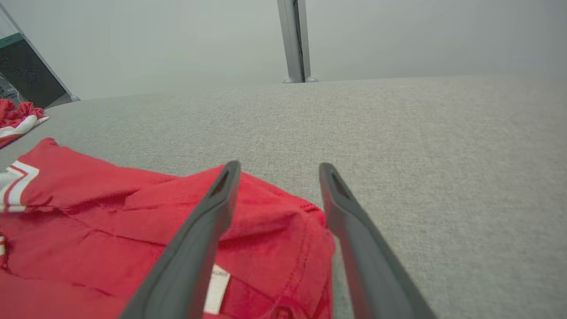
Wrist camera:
**Seen from the camera, which is farther off, the spot at pixel (207,156) or the garment located at (109,221)? Answer in a sentence.**
Of the spot at pixel (207,156) and the garment located at (109,221), the more distant from the viewpoint is the spot at pixel (207,156).

**depth check: the spot at pixel (384,72) vs the spot at pixel (96,240), which is farther
Answer in a sentence.**
Given the spot at pixel (384,72) and the spot at pixel (96,240), the farther one from the lens is the spot at pixel (384,72).

**Less than 300 millimeters between the lens and the spot at pixel (407,179)?**
yes

**Estimate depth: the spot at pixel (401,112). (Unit: mm) Answer in a sentence.**
From where the picture was taken, the spot at pixel (401,112) is about 233 millimeters away.

**Compared with the spot at pixel (335,111), is the spot at pixel (224,104) closer to the camera?**
no

**So how far is the garment located at (109,221) from the spot at pixel (407,179)? (Unit: mm) Answer in a sentence.**
A string stretched from the garment located at (109,221) to the spot at pixel (407,179) would measure 239 millimeters.

**Could you work out the distance between the spot at pixel (224,104) and the spot at pixel (335,111)? (Unit: mm) Answer in a sentence.**
The vector from the spot at pixel (224,104) to the spot at pixel (335,111) has a length of 159 millimeters.

